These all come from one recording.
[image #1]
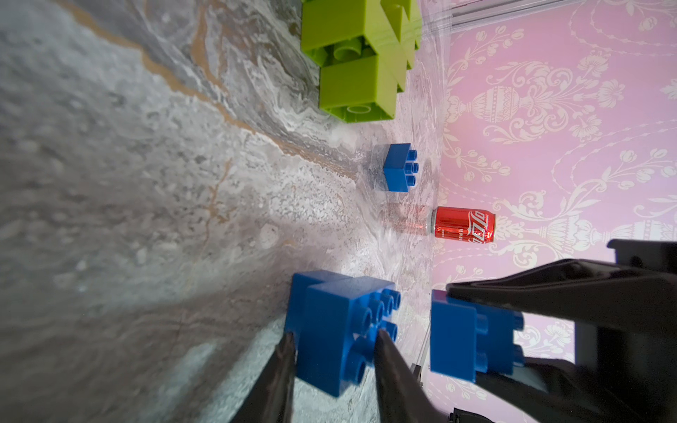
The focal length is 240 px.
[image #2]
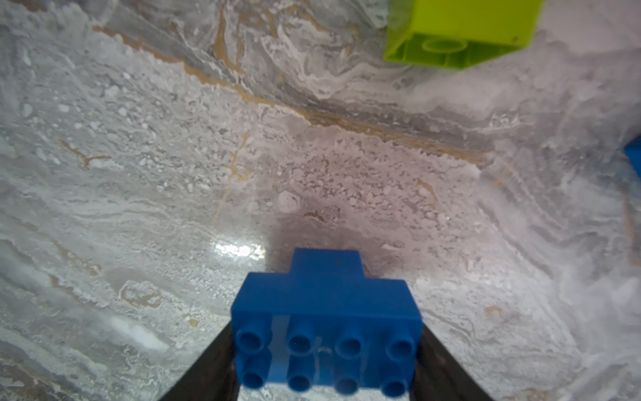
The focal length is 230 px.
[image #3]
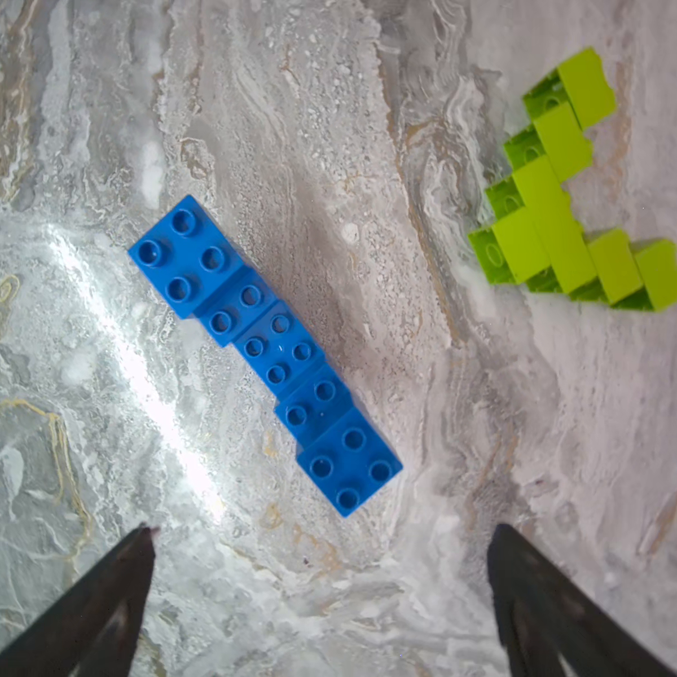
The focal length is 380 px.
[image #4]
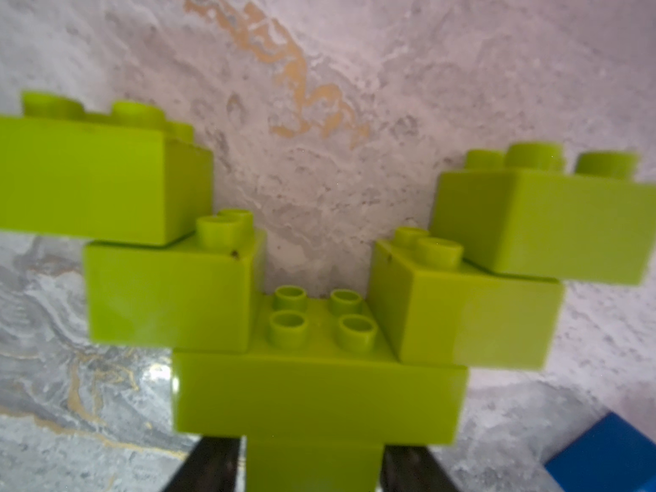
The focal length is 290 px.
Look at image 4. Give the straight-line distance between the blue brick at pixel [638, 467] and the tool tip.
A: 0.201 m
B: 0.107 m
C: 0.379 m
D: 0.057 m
B
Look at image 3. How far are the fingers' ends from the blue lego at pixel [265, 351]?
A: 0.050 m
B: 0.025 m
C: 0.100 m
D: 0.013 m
C
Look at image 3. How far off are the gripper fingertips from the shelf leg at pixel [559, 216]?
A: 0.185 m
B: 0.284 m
A
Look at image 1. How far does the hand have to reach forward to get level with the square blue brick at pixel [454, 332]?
0.014 m
